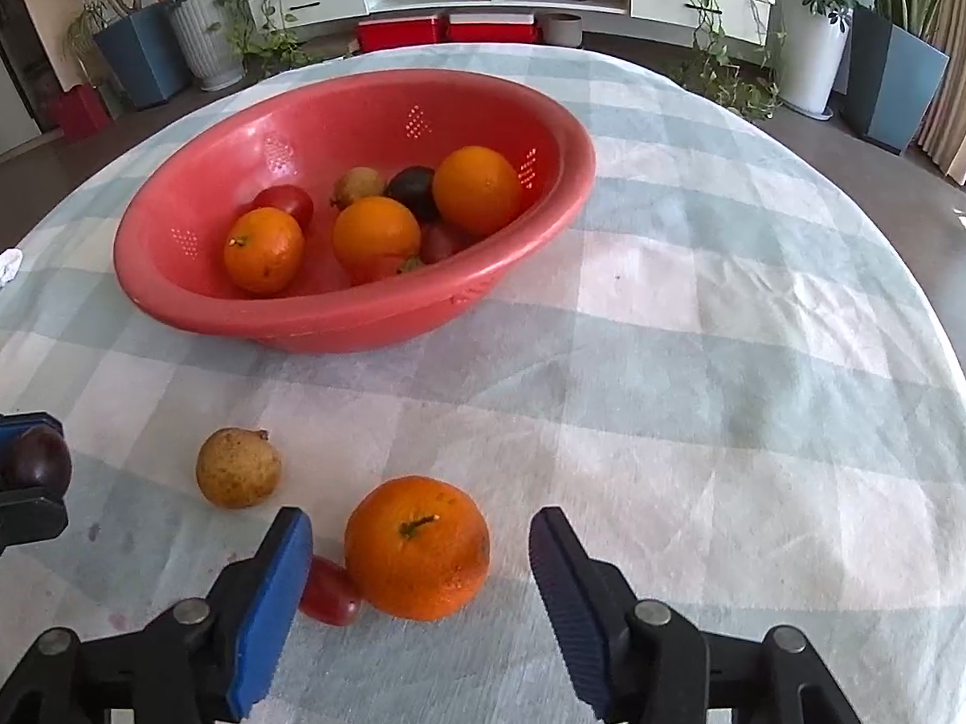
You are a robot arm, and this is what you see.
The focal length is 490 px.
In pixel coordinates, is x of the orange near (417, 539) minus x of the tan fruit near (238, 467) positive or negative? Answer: positive
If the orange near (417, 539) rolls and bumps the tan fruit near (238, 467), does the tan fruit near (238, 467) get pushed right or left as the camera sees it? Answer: left
